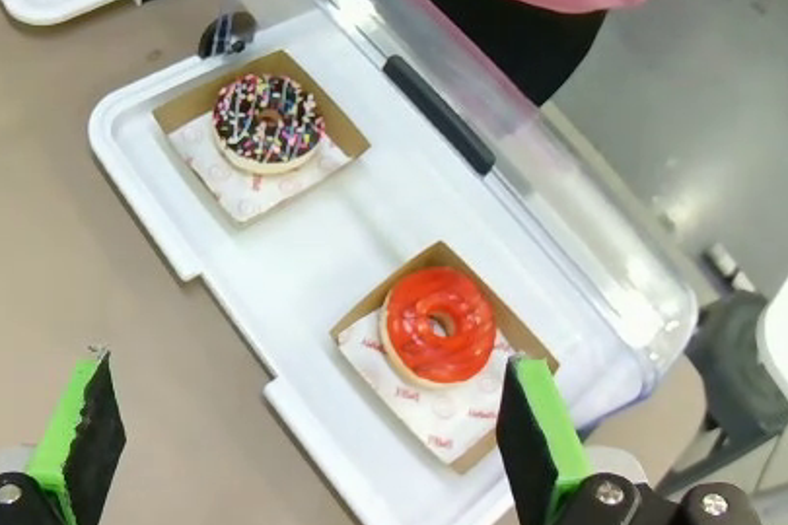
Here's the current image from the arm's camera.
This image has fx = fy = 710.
(1) Toward which side of the frame must the rainbow-sprinkled chocolate donut seen at <269, 125> be moved to get to the box seen at <438, 253>? Select left or right.
A) right
B) left
Solution: A
(2) in the image, relative to the rainbow-sprinkled chocolate donut seen at <269, 125>, is the red-glazed donut seen at <438, 329> left or right?
A) right
B) left
Solution: A
(3) Which vertical direction in the frame gets the rainbow-sprinkled chocolate donut seen at <269, 125> over to the box seen at <438, 253>?
A) down
B) up
Solution: A
(4) In this photo, which way must the red-glazed donut seen at <438, 329> travel vertically to reach the rainbow-sprinkled chocolate donut seen at <269, 125>: up or down?
A) down
B) up
Solution: B
(5) Looking at the gripper camera image, is the rainbow-sprinkled chocolate donut seen at <269, 125> narrower than 180 mm?
A) Yes
B) No
Solution: A
